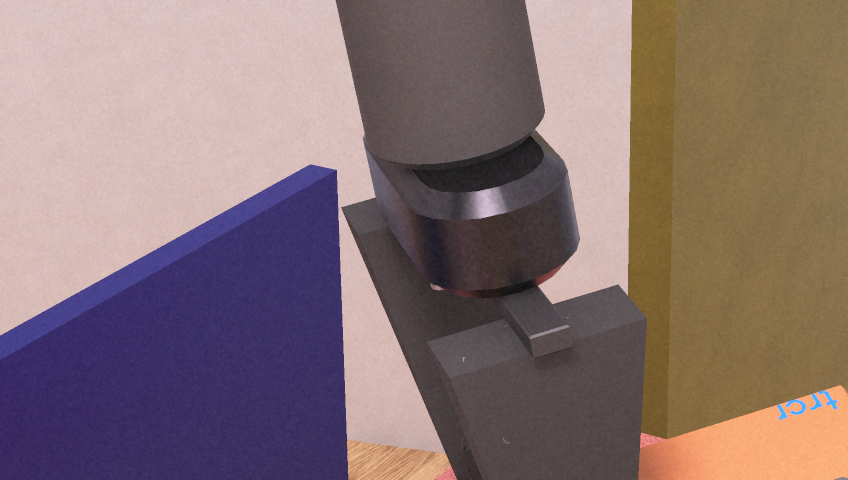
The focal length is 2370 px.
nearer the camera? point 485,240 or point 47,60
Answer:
Point 485,240
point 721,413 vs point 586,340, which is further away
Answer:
Point 721,413
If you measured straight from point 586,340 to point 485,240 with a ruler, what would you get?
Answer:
0.03 m
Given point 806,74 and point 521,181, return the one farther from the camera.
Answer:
Point 806,74
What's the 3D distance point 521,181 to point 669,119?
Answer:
1.10 m
